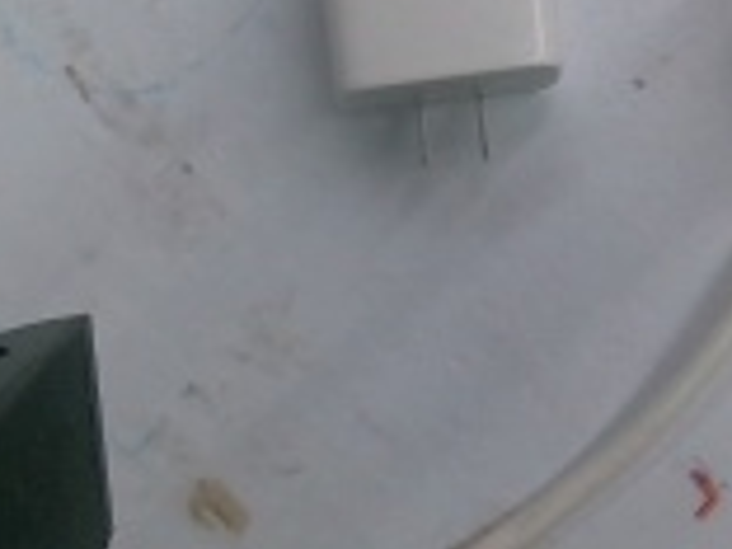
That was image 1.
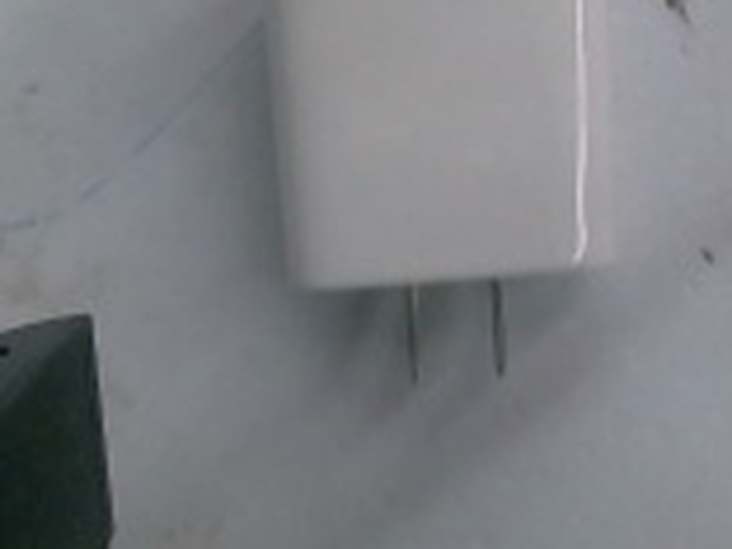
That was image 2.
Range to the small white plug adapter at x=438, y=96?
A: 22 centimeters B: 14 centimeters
B
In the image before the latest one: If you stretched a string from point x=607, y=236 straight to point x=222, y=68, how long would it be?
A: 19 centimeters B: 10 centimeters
B
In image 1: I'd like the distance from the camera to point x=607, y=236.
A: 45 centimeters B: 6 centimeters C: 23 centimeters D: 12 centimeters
C
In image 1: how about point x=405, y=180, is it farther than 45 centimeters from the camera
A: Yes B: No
B
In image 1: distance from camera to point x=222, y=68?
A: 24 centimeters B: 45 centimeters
A
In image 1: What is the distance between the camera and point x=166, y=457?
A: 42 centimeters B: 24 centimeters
B
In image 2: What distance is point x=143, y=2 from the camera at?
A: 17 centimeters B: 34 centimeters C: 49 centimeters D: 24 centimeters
A
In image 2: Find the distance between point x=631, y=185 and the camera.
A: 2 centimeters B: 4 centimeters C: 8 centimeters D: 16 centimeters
D
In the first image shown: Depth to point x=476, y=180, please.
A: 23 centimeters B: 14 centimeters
A
